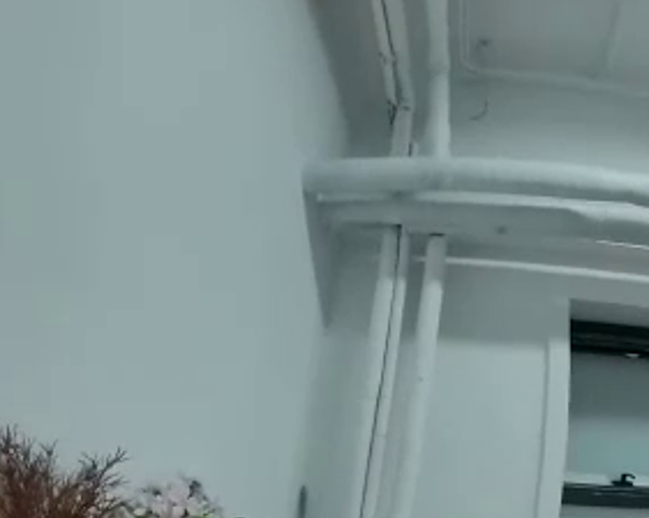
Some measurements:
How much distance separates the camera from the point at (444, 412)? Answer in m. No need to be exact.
1.32 m.

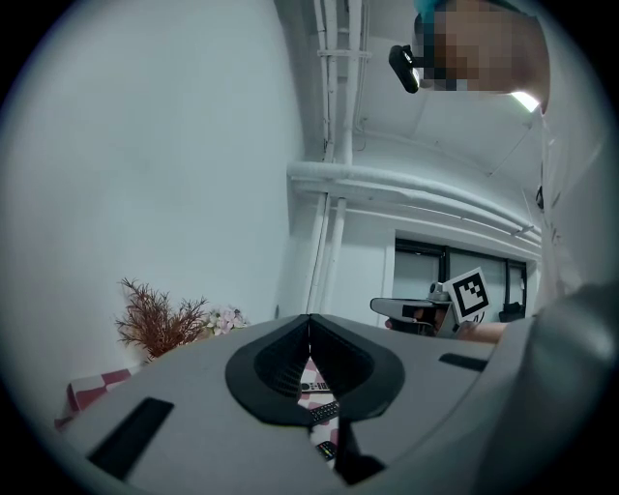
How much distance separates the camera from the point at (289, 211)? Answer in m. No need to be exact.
1.46 m.

